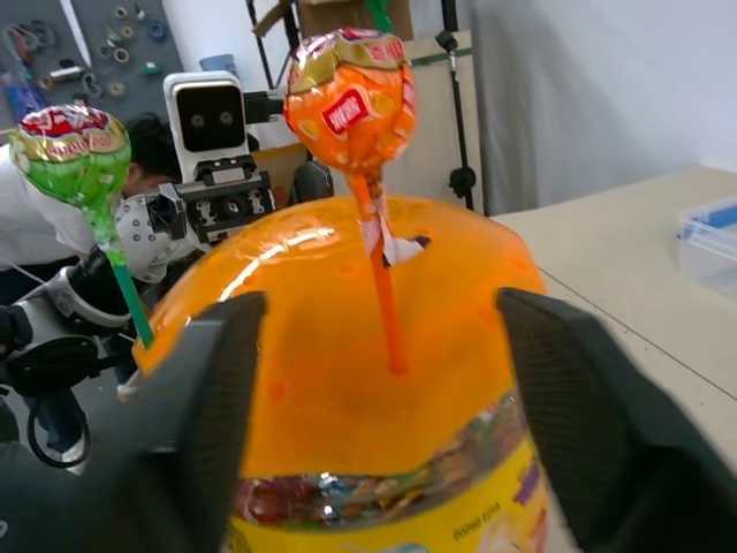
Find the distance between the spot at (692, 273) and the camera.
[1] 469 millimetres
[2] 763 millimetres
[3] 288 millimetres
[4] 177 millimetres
1
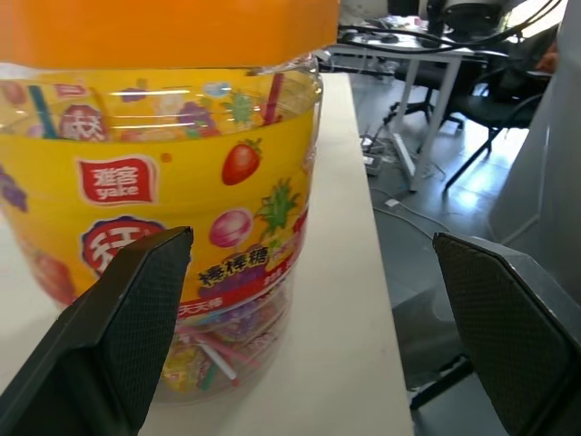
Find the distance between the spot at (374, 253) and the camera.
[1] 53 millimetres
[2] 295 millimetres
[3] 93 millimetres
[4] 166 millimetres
2
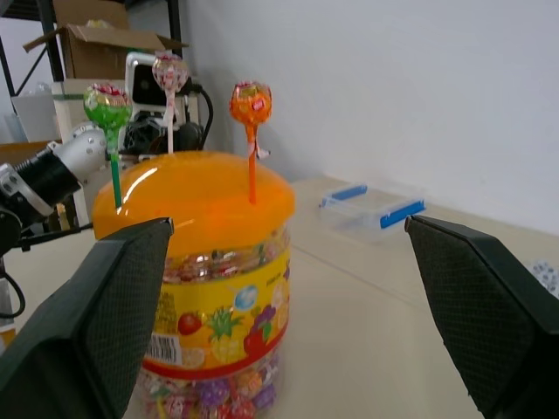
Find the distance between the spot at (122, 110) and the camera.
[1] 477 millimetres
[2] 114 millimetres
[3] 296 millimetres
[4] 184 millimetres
4
